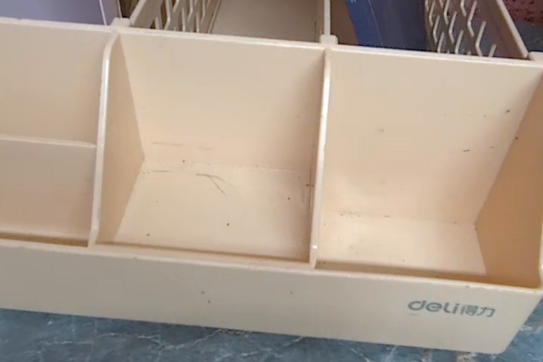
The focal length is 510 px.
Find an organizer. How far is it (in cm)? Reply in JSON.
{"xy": [195, 282], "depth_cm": 18.4}
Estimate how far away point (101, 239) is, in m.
0.188
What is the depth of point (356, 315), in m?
0.192
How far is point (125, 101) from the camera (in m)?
0.198
